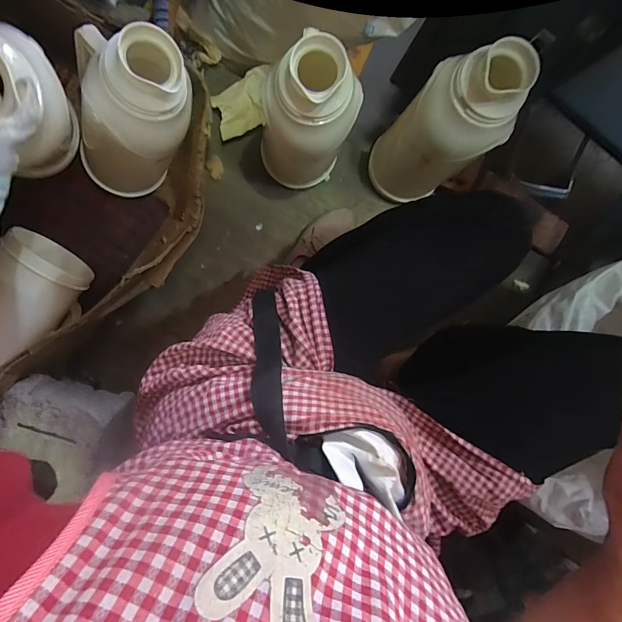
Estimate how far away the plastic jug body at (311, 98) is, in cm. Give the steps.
Edge pixels: (339, 39), (272, 178)
True span: about 26.6 cm
Span in the image = sqrt((339 - 272)^2 + (178 - 39)^2) = 154 px
Focal length: about 370 px
Depth = focal length * true span / span in the image = 370 * 26.6 / 154 = 63.9 cm
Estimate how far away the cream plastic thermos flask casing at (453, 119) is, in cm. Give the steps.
Edge pixels: (524, 38), (392, 201)
True span: about 36.8 cm
Span in the image = sqrt((524 - 392)^2 + (201 - 38)^2) = 210 px
Depth = focal length * true span / span in the image = 370 * 36.8 / 210 = 64.8 cm
